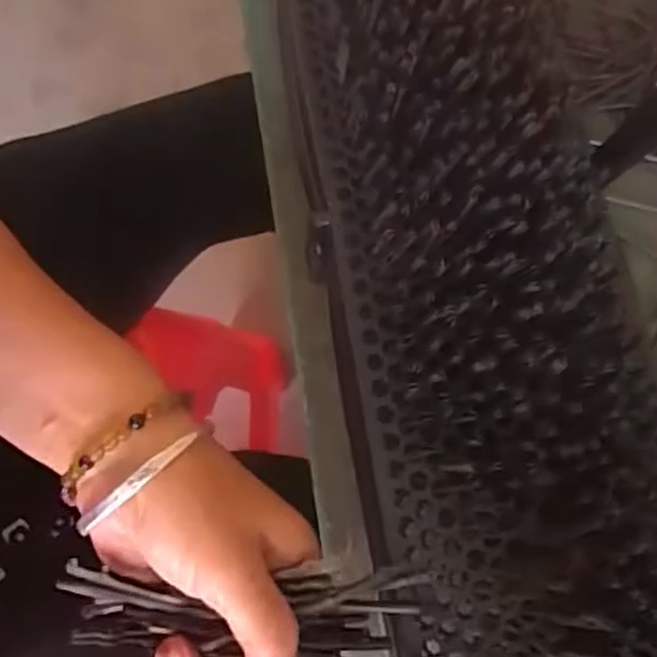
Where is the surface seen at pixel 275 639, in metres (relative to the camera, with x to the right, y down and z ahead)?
(-0.017, 0.106, 0.253)

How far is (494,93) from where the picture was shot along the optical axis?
294 millimetres

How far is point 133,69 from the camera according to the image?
1.13 meters

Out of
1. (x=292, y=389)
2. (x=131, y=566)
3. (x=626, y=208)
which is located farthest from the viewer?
(x=292, y=389)

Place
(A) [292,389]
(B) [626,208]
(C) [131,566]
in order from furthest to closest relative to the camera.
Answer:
(A) [292,389], (B) [626,208], (C) [131,566]

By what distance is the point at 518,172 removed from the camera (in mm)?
293

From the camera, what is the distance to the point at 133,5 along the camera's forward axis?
3.765 ft

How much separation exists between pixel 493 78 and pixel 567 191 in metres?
0.07

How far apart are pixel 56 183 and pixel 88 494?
17.09 inches

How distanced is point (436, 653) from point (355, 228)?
182 millimetres

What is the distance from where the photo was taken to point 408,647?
28.3 centimetres

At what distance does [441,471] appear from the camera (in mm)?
294

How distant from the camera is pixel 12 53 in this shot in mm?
1161

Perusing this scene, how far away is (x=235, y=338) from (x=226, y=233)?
11.74 inches

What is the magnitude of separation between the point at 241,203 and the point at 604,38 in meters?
0.36

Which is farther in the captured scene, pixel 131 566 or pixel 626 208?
pixel 626 208

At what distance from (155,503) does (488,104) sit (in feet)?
0.72

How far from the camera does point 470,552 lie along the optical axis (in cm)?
29.3

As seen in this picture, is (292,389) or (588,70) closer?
(588,70)

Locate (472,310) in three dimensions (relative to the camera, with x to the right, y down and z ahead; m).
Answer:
(0.064, -0.011, 0.285)

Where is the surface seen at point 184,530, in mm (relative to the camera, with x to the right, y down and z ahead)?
(-49, 67, 248)

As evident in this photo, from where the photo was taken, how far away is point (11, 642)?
386mm
